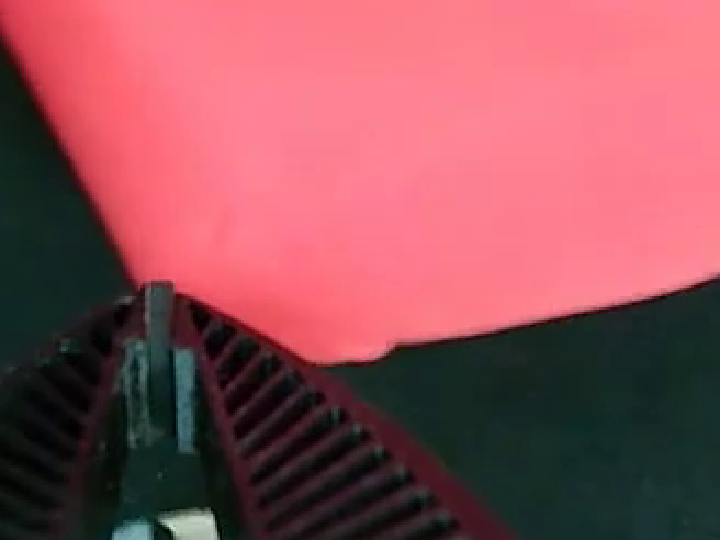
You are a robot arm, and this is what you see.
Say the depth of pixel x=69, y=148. about 0.153 meters
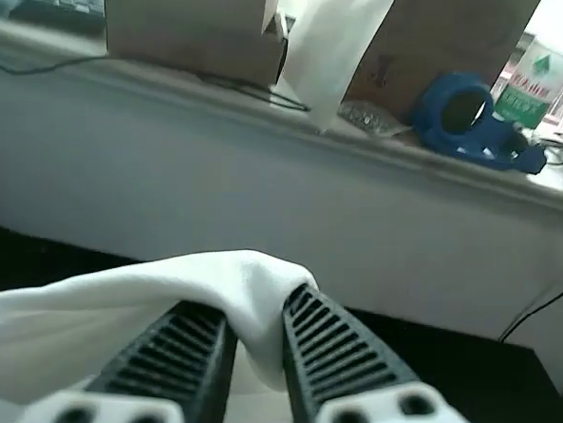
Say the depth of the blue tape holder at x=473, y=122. about 0.518 meters
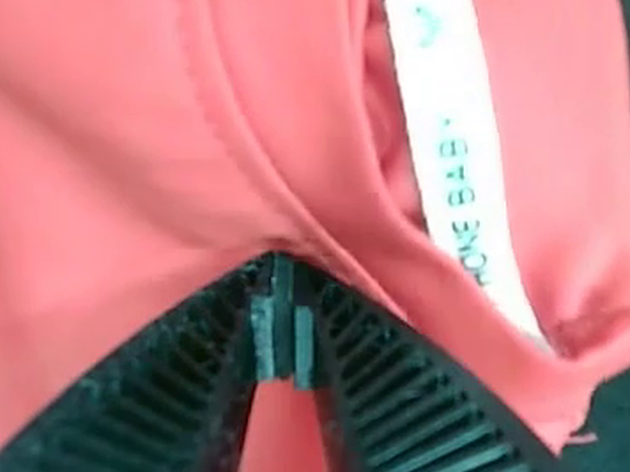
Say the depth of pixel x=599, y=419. about 0.152 meters
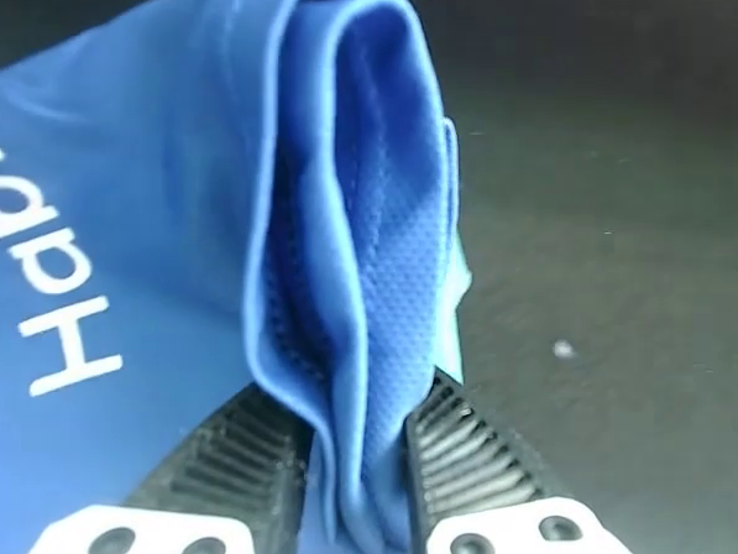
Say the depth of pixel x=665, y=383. about 0.262 meters
